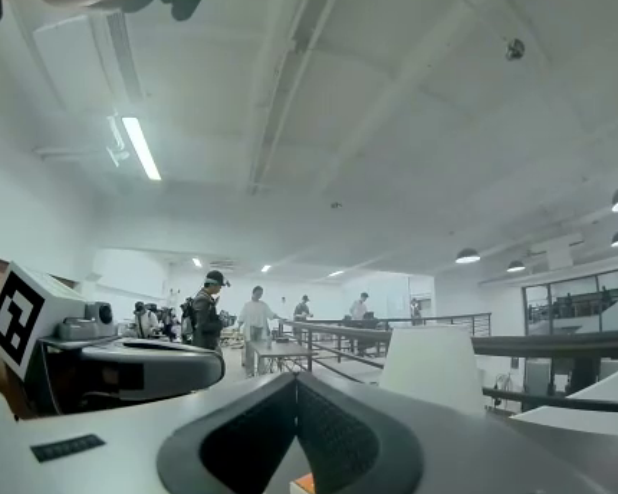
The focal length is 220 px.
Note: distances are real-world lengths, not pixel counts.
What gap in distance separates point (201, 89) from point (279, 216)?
2515 mm

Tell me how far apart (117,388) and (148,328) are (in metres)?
4.328

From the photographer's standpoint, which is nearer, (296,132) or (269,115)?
(269,115)

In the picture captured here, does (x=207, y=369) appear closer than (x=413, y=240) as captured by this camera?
Yes

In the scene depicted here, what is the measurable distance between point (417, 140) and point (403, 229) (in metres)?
2.276

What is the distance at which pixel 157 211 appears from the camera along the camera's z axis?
3526 millimetres

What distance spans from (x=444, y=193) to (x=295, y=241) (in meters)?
3.130

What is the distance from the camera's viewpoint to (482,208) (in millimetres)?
4095

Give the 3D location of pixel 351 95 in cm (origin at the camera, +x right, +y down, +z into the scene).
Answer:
(52.5, -185.6, 239.9)

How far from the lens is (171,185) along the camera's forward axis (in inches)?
143.03

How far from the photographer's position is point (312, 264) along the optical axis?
4360mm

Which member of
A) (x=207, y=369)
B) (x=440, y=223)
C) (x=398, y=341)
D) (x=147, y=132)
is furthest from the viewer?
(x=440, y=223)

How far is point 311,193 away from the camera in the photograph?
13.984 ft

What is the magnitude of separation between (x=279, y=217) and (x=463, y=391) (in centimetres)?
408.3

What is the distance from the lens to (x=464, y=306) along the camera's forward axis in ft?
17.683

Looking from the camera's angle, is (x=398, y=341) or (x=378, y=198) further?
(x=378, y=198)

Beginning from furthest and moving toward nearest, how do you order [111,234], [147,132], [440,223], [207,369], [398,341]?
[440,223]
[111,234]
[147,132]
[398,341]
[207,369]

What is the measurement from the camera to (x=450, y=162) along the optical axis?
3.266 m

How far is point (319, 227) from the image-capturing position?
438.4 cm

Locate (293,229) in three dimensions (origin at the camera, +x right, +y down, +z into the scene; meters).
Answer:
(-0.293, -0.356, 4.248)

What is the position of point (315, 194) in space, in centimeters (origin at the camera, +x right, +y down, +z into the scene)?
(13.2, -105.2, 432.7)

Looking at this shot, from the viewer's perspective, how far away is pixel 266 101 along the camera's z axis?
223.6cm

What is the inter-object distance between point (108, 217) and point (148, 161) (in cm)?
206.9
